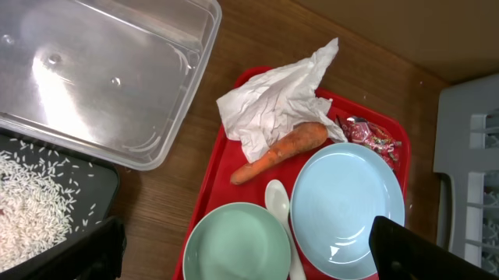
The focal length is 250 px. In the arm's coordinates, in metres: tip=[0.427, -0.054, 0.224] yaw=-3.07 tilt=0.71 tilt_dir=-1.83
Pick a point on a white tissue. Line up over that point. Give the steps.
White tissue: at (273, 103)
Spot straight below the gripper: (199, 203)
Gap right in the picture ≈ 0.089 m
Gap up in the picture ≈ 0.130 m
Picture right, in the arm's axes = (cos(yaw), sin(yaw)) = (cos(-3.07), sin(-3.07)) = (-0.997, -0.072)
Picture up, in the arm's axes = (-sin(yaw), cos(yaw)) = (0.072, -0.997)
Move = gap right × picture right + gap up × picture up = 0.089 × (-0.997, -0.072) + 0.130 × (0.072, -0.997) = (-0.079, -0.136) m
Goal = tip + move = (0.427, -0.054) + (-0.079, -0.136) = (0.348, -0.190) m
Length of the move = √((-0.079)² + (-0.136)²) = 0.157 m
Lined up to begin with (within 0.02 m)? 0.157 ≥ 0.02, so no
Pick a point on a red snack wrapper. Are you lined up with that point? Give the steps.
Red snack wrapper: at (364, 133)
Spot straight below the gripper: (199, 203)
Gap right in the picture ≈ 0.244 m
Gap up in the picture ≈ 0.105 m
Picture right, in the arm's axes = (cos(yaw), sin(yaw)) = (cos(-3.07), sin(-3.07)) = (-0.997, -0.072)
Picture up, in the arm's axes = (-sin(yaw), cos(yaw)) = (0.072, -0.997)
Move = gap right × picture right + gap up × picture up = 0.244 × (-0.997, -0.072) + 0.105 × (0.072, -0.997) = (-0.236, -0.122) m
Goal = tip + move = (0.427, -0.054) + (-0.236, -0.122) = (0.191, -0.176) m
Length of the move = √((-0.236)² + (-0.122)²) = 0.266 m
Lined up (within 0.02 m)? 0.266 ≥ 0.02, so no
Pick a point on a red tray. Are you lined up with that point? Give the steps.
Red tray: at (219, 194)
Spot straight below the gripper: (199, 203)
Gap right in the picture ≈ 0.025 m
Gap up in the picture ≈ 0.012 m
Picture right, in the arm's axes = (cos(yaw), sin(yaw)) = (cos(-3.07), sin(-3.07)) = (-0.997, -0.072)
Picture up, in the arm's axes = (-sin(yaw), cos(yaw)) = (0.072, -0.997)
Move = gap right × picture right + gap up × picture up = 0.025 × (-0.997, -0.072) + 0.012 × (0.072, -0.997) = (-0.024, -0.014) m
Goal = tip + move = (0.427, -0.054) + (-0.024, -0.014) = (0.403, -0.068) m
Length of the move = √((-0.024)² + (-0.014)²) = 0.028 m
Lined up (within 0.02 m)? 0.028 ≥ 0.02, so no
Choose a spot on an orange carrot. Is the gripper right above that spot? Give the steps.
Orange carrot: at (307, 136)
Spot straight below the gripper: (199, 203)
Gap right in the picture ≈ 0.132 m
Gap up in the picture ≈ 0.087 m
Picture right, in the arm's axes = (cos(yaw), sin(yaw)) = (cos(-3.07), sin(-3.07)) = (-0.997, -0.072)
Picture up, in the arm's axes = (-sin(yaw), cos(yaw)) = (0.072, -0.997)
Move = gap right × picture right + gap up × picture up = 0.132 × (-0.997, -0.072) + 0.087 × (0.072, -0.997) = (-0.125, -0.096) m
Goal = tip + move = (0.427, -0.054) + (-0.125, -0.096) = (0.302, -0.150) m
Length of the move = √((-0.125)² + (-0.096)²) = 0.158 m
Lined up (within 0.02 m)? 0.158 ≥ 0.02, so no
